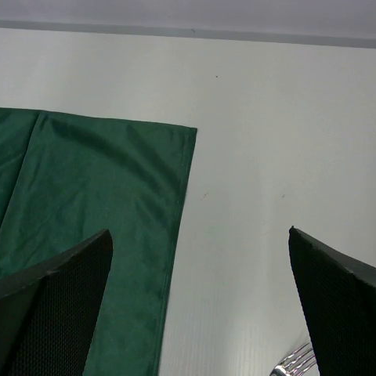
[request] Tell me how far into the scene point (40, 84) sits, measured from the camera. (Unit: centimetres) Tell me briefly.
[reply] Looking through the camera, point (40, 84) is about 50.3 cm away.
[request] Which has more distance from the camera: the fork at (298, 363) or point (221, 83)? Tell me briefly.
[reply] Of the two, point (221, 83) and the fork at (298, 363), the farther is point (221, 83).
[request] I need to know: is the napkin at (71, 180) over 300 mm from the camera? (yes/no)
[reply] Yes
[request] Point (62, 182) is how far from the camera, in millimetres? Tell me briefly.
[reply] The camera sees point (62, 182) at a depth of 437 mm.
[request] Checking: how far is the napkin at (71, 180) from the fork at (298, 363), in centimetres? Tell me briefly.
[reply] The napkin at (71, 180) and the fork at (298, 363) sit about 36.9 cm from each other.
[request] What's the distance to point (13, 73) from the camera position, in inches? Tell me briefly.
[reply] Along the camera's viewing axis, point (13, 73) is 20.3 in out.
